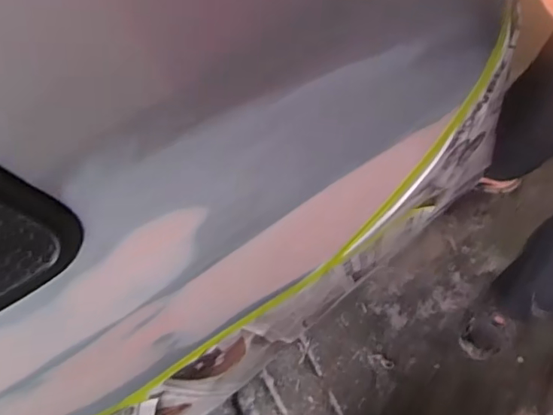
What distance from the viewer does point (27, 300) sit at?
1.264 feet

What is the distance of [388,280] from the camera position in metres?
1.223

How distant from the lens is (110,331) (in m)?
0.456

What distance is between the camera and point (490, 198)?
1.290m

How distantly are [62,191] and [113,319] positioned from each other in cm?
15.3

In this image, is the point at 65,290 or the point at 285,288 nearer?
the point at 65,290

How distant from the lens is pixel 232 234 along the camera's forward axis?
0.432m

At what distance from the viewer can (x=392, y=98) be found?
40.5 centimetres

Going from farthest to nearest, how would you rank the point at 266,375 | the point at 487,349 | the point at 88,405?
the point at 266,375, the point at 487,349, the point at 88,405

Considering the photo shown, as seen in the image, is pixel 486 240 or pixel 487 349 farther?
pixel 486 240

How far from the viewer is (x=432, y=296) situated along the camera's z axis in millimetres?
1185

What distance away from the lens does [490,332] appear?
110.5cm

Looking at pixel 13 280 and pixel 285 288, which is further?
pixel 285 288

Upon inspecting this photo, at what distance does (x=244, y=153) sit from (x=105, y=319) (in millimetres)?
186

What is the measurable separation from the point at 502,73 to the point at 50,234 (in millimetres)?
404

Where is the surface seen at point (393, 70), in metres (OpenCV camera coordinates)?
(0.088, -0.098, 0.384)

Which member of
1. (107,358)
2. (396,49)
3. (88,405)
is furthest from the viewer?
(88,405)

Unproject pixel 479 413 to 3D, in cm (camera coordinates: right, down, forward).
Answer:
(45.3, 46.1, 105.7)

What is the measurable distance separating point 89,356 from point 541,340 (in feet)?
3.232

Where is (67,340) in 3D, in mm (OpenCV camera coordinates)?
(-168, 112, 437)

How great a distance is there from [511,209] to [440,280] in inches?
10.69

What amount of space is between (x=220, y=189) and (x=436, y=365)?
910mm

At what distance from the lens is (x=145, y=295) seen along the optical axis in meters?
0.438
